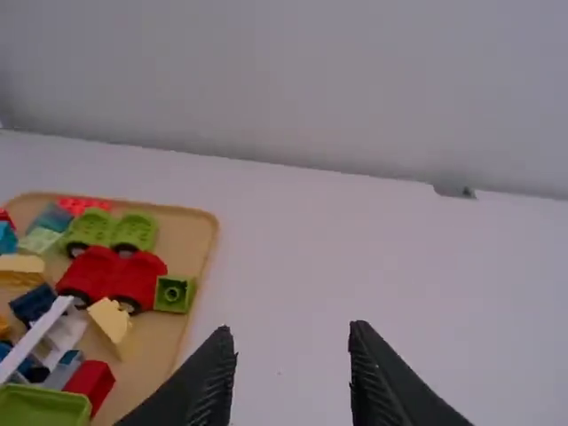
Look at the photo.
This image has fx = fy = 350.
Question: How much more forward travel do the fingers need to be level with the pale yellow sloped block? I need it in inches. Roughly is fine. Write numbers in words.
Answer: Six inches.

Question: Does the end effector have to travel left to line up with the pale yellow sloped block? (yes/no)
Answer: Yes.

